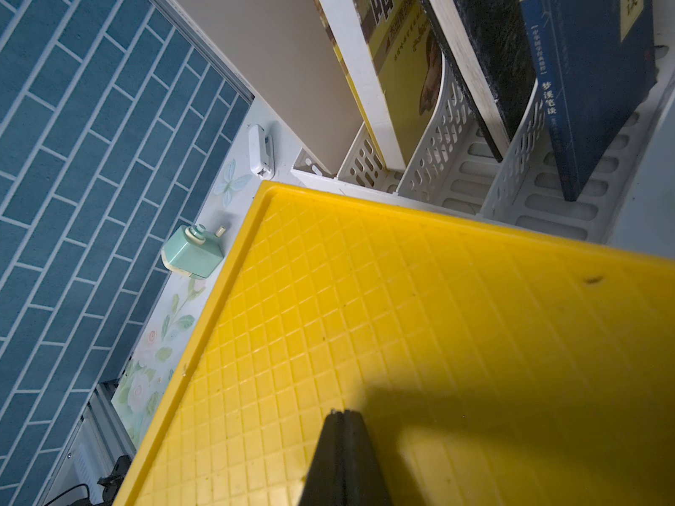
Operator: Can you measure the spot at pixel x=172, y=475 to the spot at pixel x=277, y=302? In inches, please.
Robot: 3.5 in
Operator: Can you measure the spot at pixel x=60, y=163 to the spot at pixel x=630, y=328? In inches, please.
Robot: 28.5 in
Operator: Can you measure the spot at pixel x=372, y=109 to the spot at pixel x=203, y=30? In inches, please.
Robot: 5.8 in
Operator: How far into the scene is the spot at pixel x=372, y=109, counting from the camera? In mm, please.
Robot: 276 mm
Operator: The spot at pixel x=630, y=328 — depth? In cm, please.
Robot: 6.9 cm
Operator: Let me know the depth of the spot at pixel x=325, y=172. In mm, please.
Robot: 357 mm
